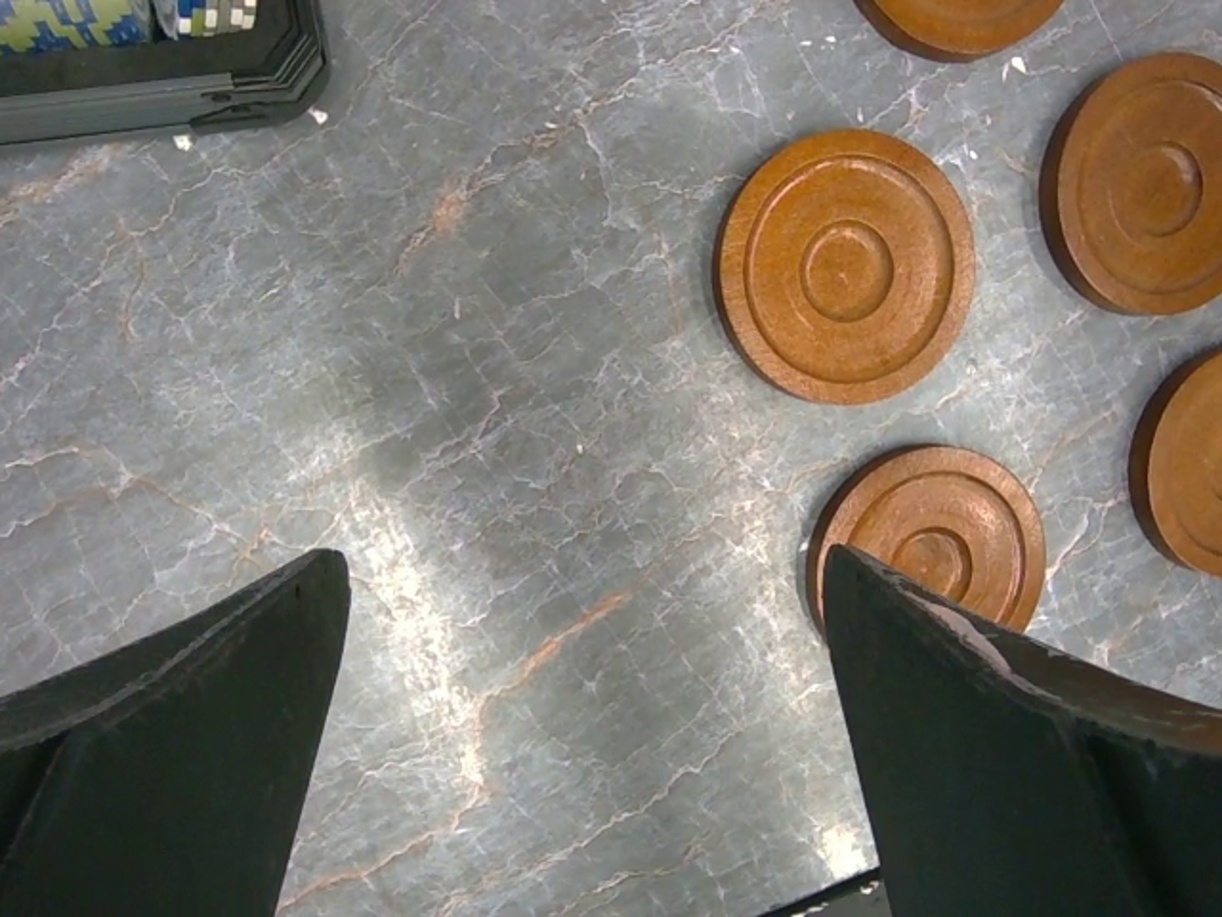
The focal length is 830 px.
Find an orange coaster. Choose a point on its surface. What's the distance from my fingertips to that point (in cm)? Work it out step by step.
Where the fingertips would meet: pixel (580, 564), depth ≈ 14.9 cm
Orange coaster: pixel (844, 243), depth ≈ 33.4 cm
Ahead = object depth - fingertip depth = 33.4 - 14.9 = 18.5 cm
Right of the fingertips ≈ 10.5 cm
Down from the fingertips ≈ -10.7 cm
Straight-line distance = √(ahead² + right² + down²) = √(18.5² + 10.5² + (-10.7)²) = 23.8 cm
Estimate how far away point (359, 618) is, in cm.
32.7
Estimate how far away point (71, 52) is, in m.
0.239
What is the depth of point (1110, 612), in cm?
38.7
